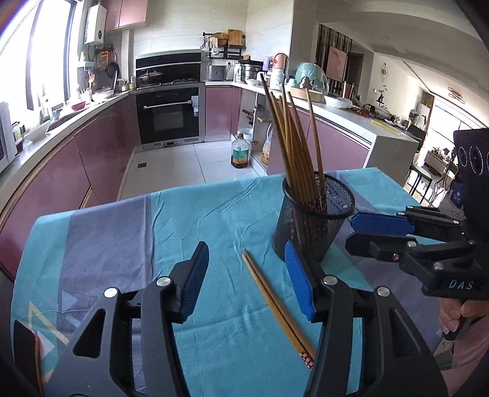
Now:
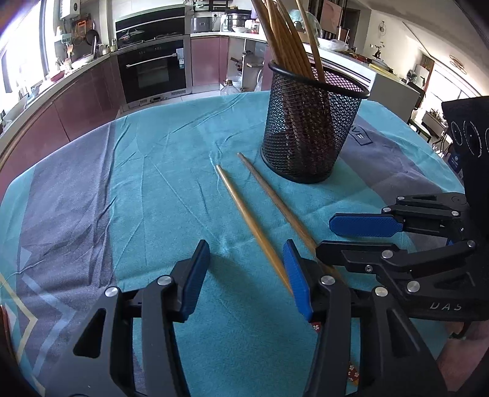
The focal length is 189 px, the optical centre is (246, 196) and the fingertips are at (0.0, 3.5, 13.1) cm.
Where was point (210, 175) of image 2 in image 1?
[235, 261]
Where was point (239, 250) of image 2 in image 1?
[256, 316]
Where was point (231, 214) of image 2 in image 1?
[251, 291]
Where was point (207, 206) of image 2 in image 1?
[234, 285]
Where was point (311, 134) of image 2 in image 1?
[310, 236]
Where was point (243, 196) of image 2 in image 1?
[260, 276]
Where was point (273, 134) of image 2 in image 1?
[282, 224]
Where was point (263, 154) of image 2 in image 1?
[273, 243]
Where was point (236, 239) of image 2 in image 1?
[254, 309]
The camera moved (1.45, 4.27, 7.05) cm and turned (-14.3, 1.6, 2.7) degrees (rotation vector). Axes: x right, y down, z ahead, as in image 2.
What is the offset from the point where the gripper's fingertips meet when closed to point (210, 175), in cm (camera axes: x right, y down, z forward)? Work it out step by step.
Match in image 1: (235, 261)
Lens distortion: too large to triangulate
Depth by eye ≈ 16.6 cm
Right of the camera = (x − centre x) × depth / focal length = (210 − 246) × 16.6 / 189 = -3.2 cm
Down from the camera = (y − centre y) × depth / focal length = (175 − 196) × 16.6 / 189 = -1.8 cm
From the fingertips = (right, down, depth) − fingertips = (-3.2, -1.8, 16.6) − (0.0, 3.5, 13.1) = (-3.2, -5.3, 3.5) cm
If I closed now, would that point be between the fingertips? no
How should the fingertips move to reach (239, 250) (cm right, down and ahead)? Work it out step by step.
Match in image 1: (256, 316)
Lens distortion: too large to triangulate
Depth by eye ≈ 12.5 cm
Right of the camera = (x − centre x) × depth / focal length = (239 − 246) × 12.5 / 189 = -0.5 cm
Down from the camera = (y − centre y) × depth / focal length = (250 − 196) × 12.5 / 189 = 3.6 cm
From the fingertips = (right, down, depth) − fingertips = (-0.5, 3.6, 12.5) − (0.0, 3.5, 13.1) = (-0.5, 0.1, -0.6) cm
If I closed now, would that point be between the fingertips? yes
